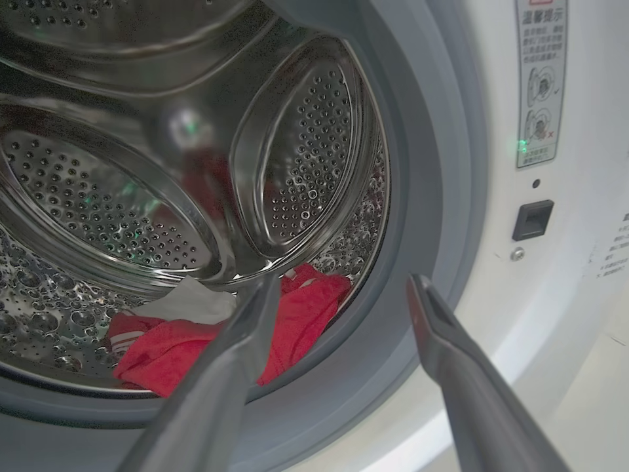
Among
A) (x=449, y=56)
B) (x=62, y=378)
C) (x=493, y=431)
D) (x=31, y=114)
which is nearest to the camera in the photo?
(x=493, y=431)

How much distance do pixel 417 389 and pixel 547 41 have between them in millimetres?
201

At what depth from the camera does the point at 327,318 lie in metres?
0.24

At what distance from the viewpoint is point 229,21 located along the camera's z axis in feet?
1.00

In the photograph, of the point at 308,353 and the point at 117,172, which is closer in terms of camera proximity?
the point at 308,353

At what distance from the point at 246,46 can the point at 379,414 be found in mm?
351

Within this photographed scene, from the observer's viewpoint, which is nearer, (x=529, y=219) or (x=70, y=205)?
(x=529, y=219)

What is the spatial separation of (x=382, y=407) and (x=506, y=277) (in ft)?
0.38

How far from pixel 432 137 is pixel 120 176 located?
0.39 m

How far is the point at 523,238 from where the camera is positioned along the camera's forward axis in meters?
0.16

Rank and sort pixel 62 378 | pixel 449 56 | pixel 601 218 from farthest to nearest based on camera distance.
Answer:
pixel 62 378, pixel 601 218, pixel 449 56

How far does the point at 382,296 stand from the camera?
19.2 centimetres

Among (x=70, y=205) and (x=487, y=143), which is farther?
(x=70, y=205)

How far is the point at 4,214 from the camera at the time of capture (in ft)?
1.10

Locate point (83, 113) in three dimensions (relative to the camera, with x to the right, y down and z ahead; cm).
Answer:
(-24.2, -12.9, 35.4)

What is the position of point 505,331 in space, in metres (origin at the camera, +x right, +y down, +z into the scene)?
(0.121, 0.061, 0.196)

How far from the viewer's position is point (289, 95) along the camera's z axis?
37.8 cm

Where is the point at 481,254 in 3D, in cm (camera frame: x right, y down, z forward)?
(8.6, 0.9, 16.0)

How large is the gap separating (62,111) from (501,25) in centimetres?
41.1

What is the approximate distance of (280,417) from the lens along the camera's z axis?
21.1 cm

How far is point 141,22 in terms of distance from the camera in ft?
0.97

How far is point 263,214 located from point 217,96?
0.523 ft

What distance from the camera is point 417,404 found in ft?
0.71
